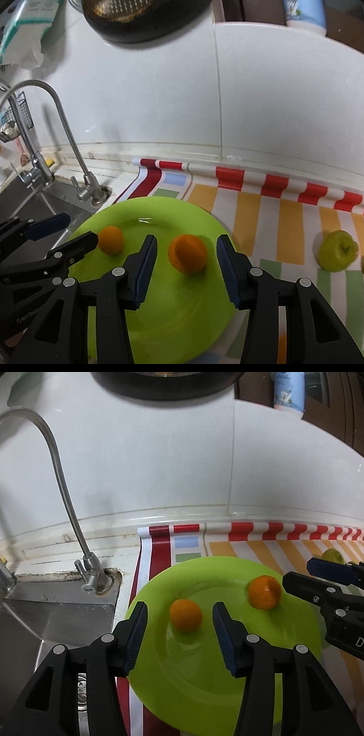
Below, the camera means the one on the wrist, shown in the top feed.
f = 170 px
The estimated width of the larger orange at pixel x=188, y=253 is 4 cm.
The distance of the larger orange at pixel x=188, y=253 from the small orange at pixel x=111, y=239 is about 9 cm.
